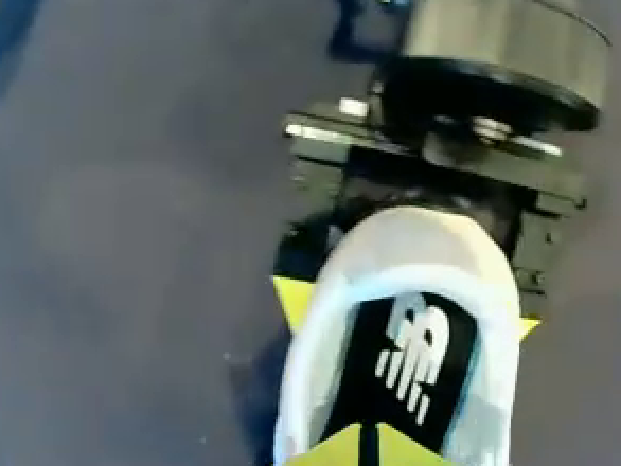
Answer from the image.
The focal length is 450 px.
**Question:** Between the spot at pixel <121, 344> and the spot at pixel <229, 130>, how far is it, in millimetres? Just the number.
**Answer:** 142

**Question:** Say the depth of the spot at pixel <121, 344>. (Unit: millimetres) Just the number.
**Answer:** 250

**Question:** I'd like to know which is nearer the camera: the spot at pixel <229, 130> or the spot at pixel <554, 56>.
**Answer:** spot at pixel <554, 56>

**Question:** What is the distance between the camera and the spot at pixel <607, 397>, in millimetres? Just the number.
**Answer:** 213

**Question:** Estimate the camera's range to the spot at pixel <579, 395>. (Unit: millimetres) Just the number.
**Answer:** 216

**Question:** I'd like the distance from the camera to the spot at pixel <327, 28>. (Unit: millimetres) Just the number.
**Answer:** 242

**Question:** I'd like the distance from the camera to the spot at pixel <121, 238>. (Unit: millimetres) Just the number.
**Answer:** 252

